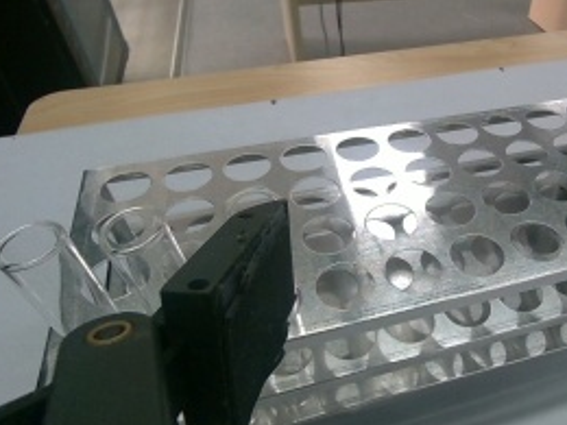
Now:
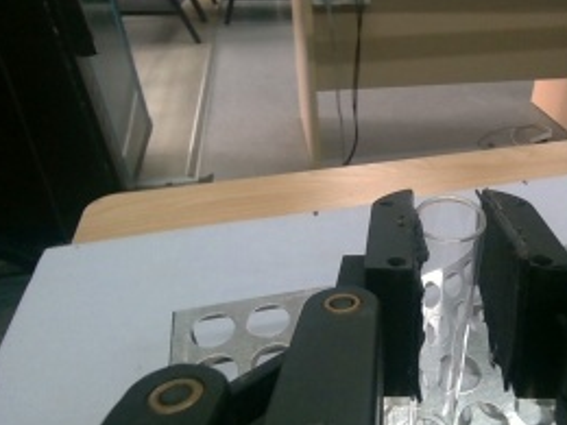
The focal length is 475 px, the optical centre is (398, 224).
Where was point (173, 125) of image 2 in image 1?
[152, 49]
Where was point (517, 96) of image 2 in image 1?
[515, 13]
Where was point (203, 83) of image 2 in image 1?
[182, 5]
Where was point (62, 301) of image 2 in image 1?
out of view
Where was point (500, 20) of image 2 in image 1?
out of view
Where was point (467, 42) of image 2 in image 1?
out of view
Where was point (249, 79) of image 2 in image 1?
out of view
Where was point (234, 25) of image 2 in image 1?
out of view
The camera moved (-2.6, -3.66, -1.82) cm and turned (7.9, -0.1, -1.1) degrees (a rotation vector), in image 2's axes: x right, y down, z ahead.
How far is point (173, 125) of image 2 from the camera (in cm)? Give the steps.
In image 1: (152, 49)
Lens distortion: small
Without the rotation = (152, 49) rotated by (-7.9, 0.1, 1.1) degrees = (166, 116)
Disparity in y = 116 - 125 = -9 px, too small to triangulate
Depth: about 203.1 cm
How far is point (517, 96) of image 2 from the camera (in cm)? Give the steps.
In image 1: (515, 13)
Lens distortion: small
Without the rotation = (515, 13) rotated by (-7.9, 0.1, 1.1) degrees = (513, 89)
Disparity in y = 89 - 96 = -7 px, too small to triangulate
Depth: about 236.5 cm
